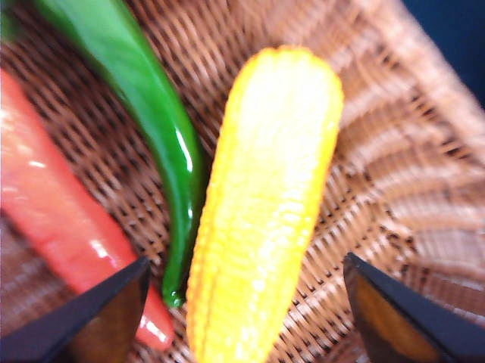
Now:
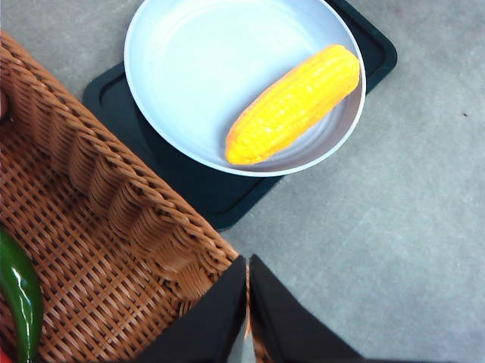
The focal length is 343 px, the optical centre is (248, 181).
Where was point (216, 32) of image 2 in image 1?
out of view
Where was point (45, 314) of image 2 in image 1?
hidden
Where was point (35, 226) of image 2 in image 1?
hidden
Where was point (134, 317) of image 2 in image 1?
hidden
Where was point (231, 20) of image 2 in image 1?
out of view
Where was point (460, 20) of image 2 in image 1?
out of view
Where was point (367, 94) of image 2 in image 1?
out of view
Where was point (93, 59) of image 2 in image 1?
out of view
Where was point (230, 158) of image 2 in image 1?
out of view
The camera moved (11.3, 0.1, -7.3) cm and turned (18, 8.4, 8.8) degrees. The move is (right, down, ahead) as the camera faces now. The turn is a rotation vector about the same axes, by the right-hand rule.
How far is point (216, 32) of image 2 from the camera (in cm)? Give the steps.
Same point in image 1: out of view, so can't triangulate
Depth by eye ≈ 32.6 cm
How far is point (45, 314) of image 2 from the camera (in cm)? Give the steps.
Same point in image 1: hidden, so can't triangulate
Depth by eye ≈ 22.0 cm
